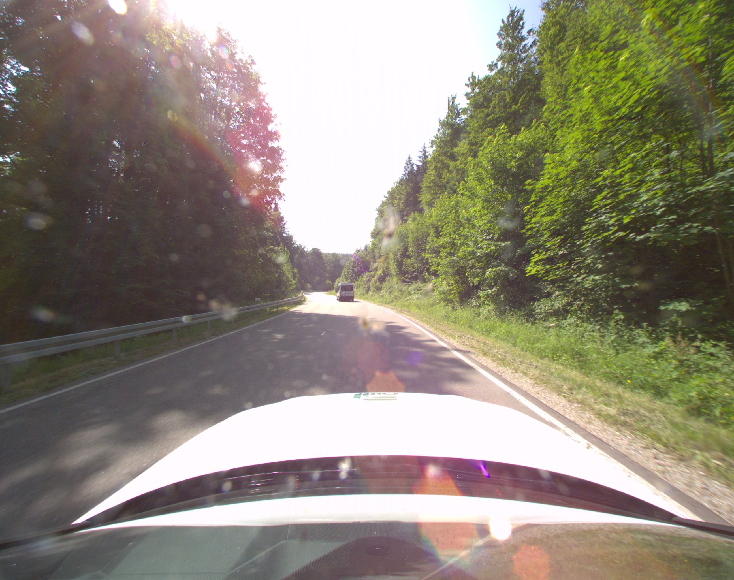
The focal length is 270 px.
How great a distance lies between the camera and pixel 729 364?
4.19 meters

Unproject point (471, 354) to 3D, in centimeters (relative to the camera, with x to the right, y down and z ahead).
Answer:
(234, 154, 643)

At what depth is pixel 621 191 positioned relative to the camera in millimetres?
5005

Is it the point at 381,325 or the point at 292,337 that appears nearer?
the point at 292,337

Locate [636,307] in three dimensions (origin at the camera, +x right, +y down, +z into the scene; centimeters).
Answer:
(641, 45, 667)

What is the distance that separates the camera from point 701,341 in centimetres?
489

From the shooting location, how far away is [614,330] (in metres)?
6.39

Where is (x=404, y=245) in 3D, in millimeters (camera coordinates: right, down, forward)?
(4559, -5817, 38284)

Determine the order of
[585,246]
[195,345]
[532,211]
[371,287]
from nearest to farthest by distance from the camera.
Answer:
[585,246] → [195,345] → [532,211] → [371,287]

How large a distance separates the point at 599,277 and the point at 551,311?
294cm

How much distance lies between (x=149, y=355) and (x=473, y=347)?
324 inches

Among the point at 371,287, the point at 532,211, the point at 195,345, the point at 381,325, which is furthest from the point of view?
the point at 371,287

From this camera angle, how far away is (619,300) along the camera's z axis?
26.4ft

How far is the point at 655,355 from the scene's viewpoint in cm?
514

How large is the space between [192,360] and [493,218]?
11.9 meters

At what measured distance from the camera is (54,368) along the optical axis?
669 centimetres

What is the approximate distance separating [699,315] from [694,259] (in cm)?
183

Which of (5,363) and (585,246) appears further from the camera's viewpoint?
(585,246)

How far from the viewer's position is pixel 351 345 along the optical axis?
25.1 ft

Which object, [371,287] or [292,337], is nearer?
[292,337]

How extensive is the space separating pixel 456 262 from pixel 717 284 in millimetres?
11937

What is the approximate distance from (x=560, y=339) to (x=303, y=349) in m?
6.35

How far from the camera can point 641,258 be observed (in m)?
6.95
